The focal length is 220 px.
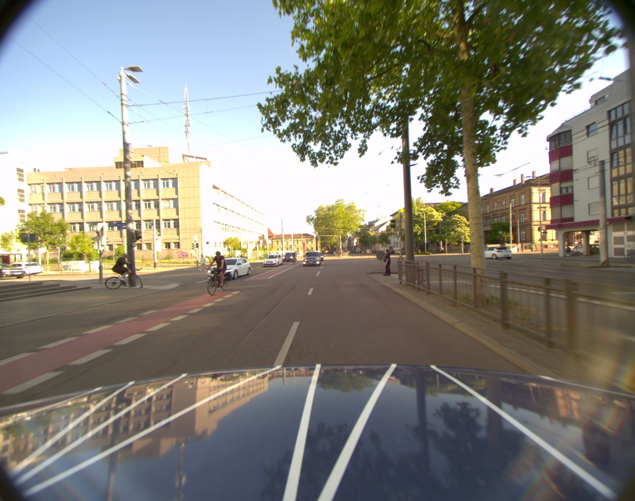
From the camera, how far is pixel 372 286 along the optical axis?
11.2 metres

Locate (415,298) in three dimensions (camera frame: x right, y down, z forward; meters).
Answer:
(3.35, 1.58, 7.73)

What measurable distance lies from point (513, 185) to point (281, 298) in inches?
3169

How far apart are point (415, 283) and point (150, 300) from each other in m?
10.7

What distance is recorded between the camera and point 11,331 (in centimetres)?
587

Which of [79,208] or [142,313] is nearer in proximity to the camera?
[142,313]

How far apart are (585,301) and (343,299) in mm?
7761

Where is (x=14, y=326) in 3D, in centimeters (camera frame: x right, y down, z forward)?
(-850, 204, 623)

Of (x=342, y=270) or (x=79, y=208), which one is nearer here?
(x=342, y=270)

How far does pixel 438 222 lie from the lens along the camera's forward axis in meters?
54.2

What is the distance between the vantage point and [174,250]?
50447mm

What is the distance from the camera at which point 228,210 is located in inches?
2540

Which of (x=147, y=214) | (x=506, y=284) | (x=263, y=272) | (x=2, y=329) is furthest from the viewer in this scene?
(x=147, y=214)

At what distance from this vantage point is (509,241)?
168ft

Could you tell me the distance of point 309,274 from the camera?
1628cm

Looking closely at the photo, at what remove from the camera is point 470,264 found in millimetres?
5205

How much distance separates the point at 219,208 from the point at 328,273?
2037 inches

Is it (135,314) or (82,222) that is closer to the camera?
(135,314)

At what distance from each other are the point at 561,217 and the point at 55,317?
41506 millimetres

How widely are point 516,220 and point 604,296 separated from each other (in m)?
61.0

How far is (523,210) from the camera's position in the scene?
172ft

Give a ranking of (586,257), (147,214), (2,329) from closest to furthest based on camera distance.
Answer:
(2,329) < (586,257) < (147,214)

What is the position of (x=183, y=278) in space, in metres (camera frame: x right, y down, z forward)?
(-10.68, 2.02, 17.56)
